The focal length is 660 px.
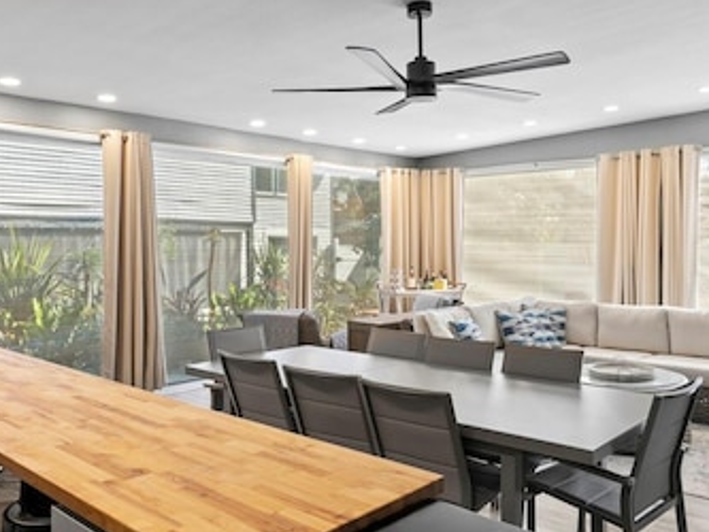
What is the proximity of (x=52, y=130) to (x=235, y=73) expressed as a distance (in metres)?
1.96

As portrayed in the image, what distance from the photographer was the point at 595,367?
3.21 meters

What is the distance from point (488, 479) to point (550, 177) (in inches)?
228

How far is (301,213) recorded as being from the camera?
7.43 meters

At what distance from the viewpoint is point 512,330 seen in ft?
20.2

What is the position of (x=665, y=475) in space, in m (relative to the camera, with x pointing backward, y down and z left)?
(-2.52, 0.78, -1.17)

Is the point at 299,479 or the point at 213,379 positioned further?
the point at 213,379

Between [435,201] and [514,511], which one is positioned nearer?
[514,511]

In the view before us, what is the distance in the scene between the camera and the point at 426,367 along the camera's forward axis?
3380mm

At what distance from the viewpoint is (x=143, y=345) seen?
600 centimetres

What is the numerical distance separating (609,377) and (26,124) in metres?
4.79

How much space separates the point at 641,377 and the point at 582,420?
855 millimetres

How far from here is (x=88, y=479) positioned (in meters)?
1.38

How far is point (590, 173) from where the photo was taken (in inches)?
289

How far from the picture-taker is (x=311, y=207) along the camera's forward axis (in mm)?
7602

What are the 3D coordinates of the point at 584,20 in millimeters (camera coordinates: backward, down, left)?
(-3552, -1344, -1253)

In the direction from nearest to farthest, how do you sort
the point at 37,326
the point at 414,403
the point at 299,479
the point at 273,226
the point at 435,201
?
1. the point at 299,479
2. the point at 414,403
3. the point at 37,326
4. the point at 273,226
5. the point at 435,201

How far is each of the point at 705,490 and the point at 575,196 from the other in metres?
4.38

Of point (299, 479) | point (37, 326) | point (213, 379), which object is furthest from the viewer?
point (37, 326)

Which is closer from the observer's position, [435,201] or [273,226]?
[273,226]

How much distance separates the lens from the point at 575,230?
7.56 metres

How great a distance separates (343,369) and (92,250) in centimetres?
354

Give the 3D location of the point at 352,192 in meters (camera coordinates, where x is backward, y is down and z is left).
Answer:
(-8.51, -0.96, 0.03)
